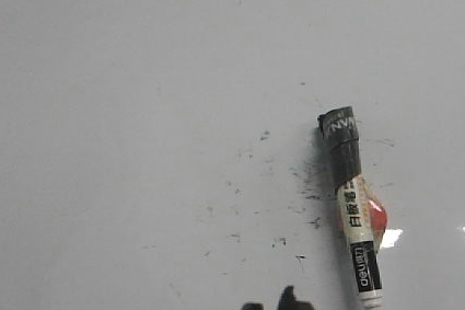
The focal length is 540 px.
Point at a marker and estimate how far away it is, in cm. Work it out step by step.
Pixel: (338, 125)
Endpoints: (336, 110), (381, 305)
Span in pixels = sqrt((381 - 336)^2 + (305 - 110)^2) = 200 px
True span: about 11.3 cm
Depth = focal length * true span / span in pixels = 540 * 11.3 / 200 = 30.5 cm
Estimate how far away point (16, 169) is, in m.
0.352
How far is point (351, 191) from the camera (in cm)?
30.4
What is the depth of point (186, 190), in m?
0.340
